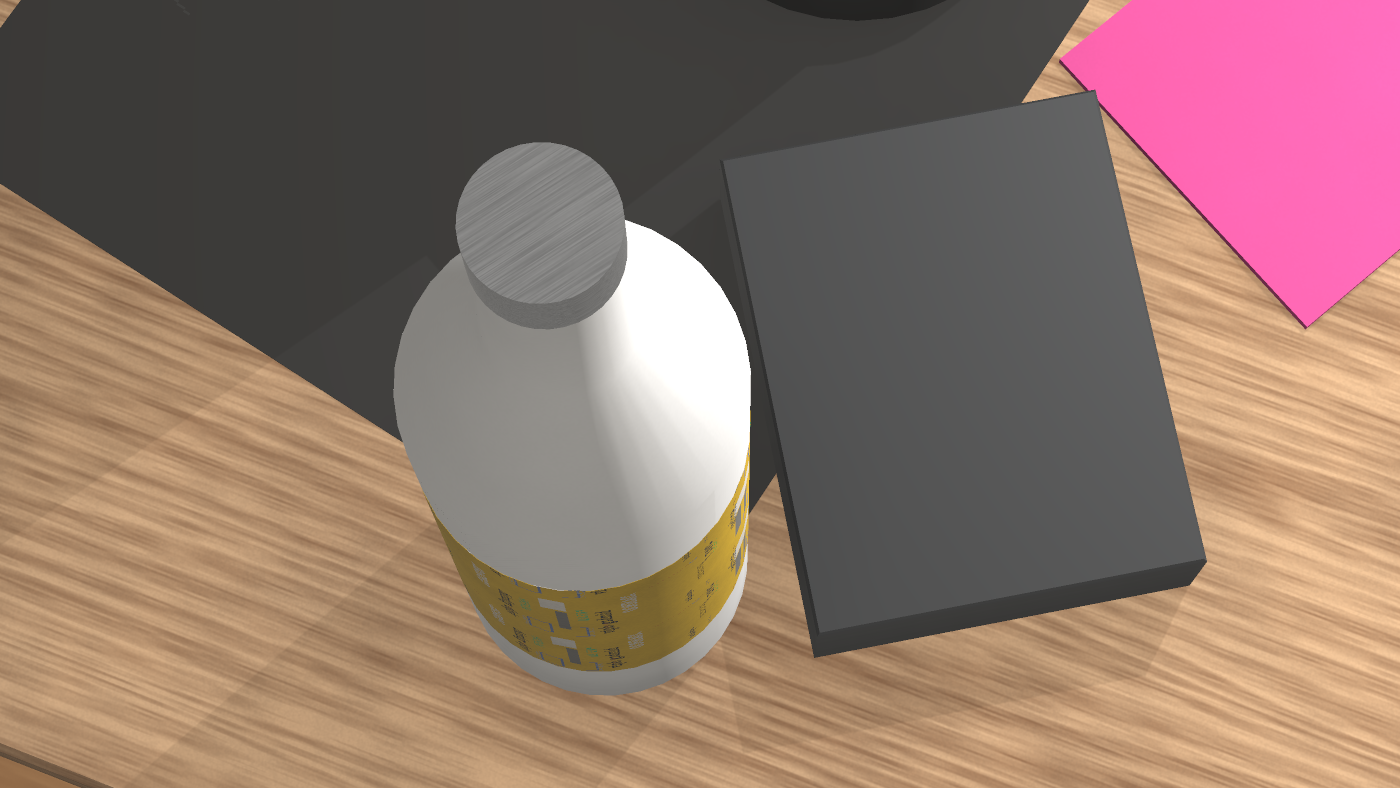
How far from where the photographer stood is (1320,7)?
2.921ft

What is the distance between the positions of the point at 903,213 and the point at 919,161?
15mm

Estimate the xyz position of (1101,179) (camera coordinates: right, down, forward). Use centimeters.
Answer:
(10.6, -5.7, 84.5)

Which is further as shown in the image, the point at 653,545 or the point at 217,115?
the point at 217,115

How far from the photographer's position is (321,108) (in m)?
0.889

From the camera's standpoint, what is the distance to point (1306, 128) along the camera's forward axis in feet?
2.893

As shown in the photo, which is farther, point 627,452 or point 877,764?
point 877,764

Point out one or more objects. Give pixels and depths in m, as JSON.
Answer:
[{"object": "bottle", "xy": [580, 427], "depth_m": 0.631}]

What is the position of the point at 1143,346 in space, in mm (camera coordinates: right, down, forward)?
(116, -12, 834)

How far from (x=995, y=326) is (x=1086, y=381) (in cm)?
2.8

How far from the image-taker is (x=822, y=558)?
32.31 inches

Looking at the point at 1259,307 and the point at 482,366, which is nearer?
the point at 482,366

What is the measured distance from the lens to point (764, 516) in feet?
2.819

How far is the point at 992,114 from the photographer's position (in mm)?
850

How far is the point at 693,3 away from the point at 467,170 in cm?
8.0

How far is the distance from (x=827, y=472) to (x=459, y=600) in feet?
0.353

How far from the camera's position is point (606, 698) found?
84.8cm

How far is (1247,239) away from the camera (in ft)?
2.868
